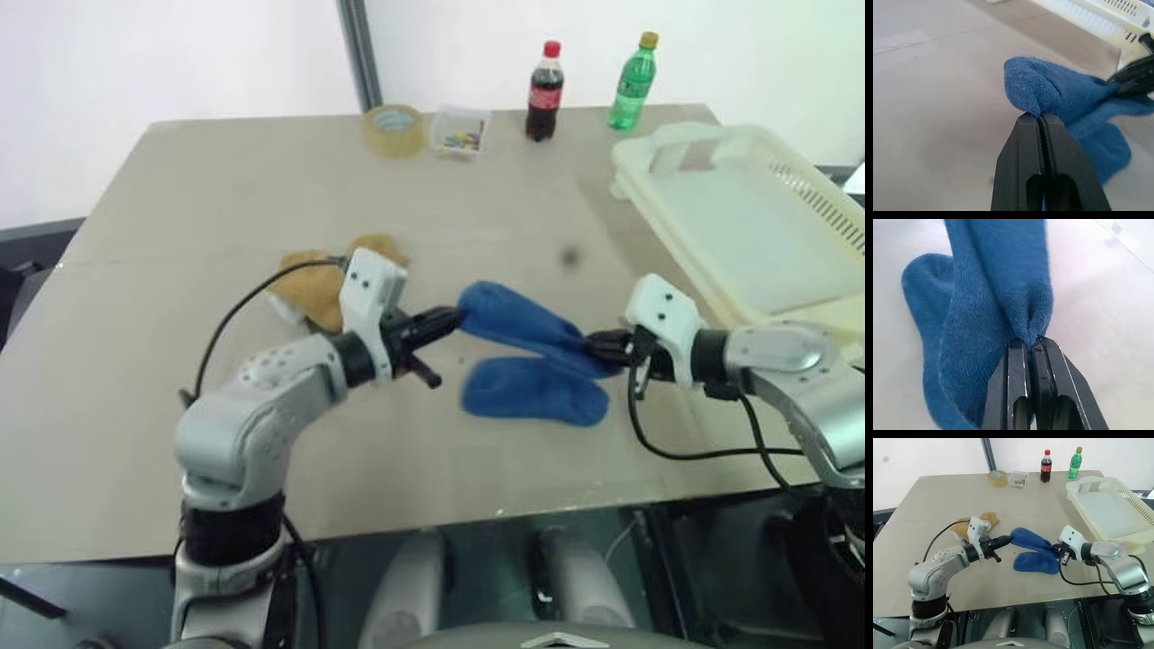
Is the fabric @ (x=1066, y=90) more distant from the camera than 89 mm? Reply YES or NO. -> YES
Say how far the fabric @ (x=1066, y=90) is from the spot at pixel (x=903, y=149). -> 153 mm
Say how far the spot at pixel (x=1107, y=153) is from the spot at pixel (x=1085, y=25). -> 238 mm
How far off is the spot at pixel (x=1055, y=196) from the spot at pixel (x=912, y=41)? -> 303 mm
